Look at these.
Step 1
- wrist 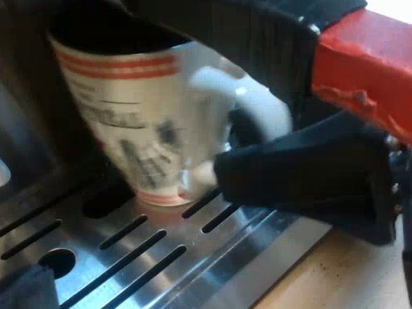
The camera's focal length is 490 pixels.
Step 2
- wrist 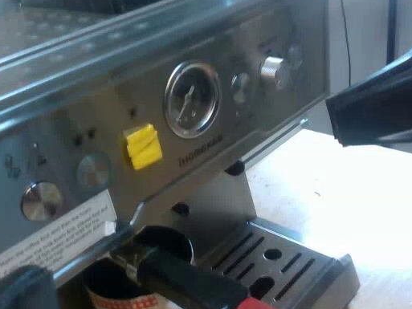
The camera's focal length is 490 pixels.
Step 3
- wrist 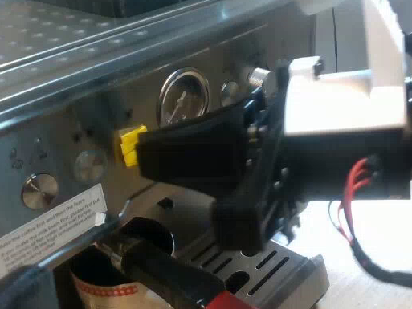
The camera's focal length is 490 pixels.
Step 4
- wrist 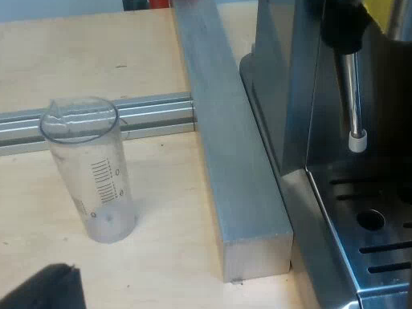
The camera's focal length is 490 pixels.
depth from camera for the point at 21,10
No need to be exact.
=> It's roughly 1090 mm from the lens.
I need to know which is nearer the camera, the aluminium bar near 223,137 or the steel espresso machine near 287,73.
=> The steel espresso machine.
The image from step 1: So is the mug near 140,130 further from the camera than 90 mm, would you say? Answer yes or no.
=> yes
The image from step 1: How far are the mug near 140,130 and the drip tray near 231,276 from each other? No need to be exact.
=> It comes to 81 mm.
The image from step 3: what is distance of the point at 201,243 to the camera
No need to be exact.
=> 530 mm.
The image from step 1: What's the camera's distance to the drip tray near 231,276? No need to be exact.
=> About 229 mm.
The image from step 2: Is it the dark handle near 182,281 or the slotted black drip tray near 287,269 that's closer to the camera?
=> The dark handle is the nearer one.
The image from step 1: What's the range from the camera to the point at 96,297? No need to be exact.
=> 221 mm from the camera.
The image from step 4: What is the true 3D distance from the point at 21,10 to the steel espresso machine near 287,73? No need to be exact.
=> approx 918 mm
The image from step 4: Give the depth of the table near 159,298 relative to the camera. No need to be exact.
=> 350 mm from the camera.
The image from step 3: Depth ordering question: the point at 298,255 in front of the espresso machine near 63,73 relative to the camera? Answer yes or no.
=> no
